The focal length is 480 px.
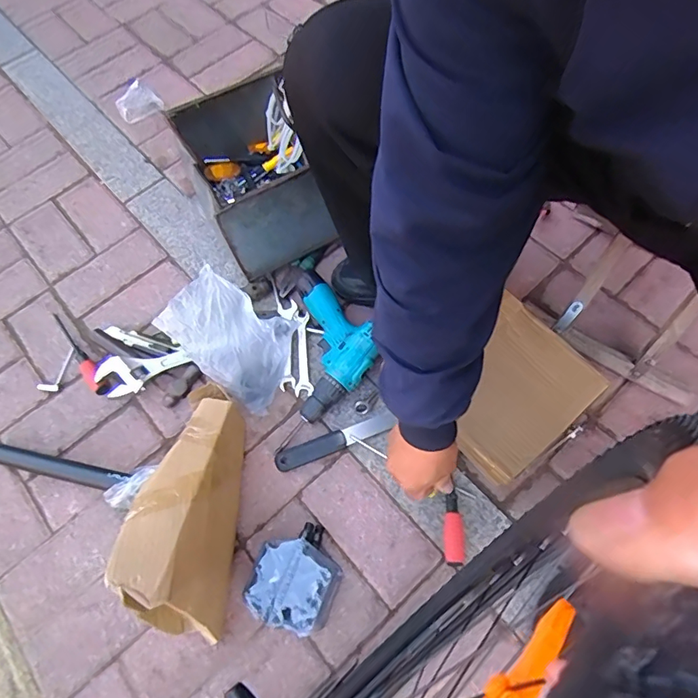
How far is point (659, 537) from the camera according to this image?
0.314 feet

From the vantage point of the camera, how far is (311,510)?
2.265 feet

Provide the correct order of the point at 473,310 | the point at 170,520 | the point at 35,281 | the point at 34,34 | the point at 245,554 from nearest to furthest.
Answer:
the point at 473,310
the point at 170,520
the point at 245,554
the point at 35,281
the point at 34,34

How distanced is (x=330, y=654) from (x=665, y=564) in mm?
619

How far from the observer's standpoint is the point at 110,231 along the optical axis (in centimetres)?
92.2

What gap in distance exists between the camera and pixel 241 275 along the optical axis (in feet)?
2.858

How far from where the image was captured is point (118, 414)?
2.507 feet

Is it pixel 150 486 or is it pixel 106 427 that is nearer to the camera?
pixel 150 486

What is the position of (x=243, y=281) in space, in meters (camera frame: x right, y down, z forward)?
(-0.190, -0.123, 0.867)

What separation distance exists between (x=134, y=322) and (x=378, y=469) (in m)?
0.489

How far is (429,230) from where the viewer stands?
0.358m

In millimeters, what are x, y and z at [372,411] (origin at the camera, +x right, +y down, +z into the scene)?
(37, 97, 740)

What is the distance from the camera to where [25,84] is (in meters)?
1.083

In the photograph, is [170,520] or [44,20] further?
[44,20]

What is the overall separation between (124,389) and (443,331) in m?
0.547

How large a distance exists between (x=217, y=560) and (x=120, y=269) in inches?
22.34

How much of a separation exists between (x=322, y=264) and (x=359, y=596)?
1.769 ft

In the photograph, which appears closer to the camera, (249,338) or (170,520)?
(170,520)

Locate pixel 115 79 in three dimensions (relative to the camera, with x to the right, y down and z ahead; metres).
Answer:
(-0.534, -0.616, 1.095)

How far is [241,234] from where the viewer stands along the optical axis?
28.98 inches

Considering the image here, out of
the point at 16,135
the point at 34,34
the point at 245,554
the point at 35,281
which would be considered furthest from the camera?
the point at 34,34

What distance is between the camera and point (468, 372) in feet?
1.590

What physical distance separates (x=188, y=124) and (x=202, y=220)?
17.3 cm
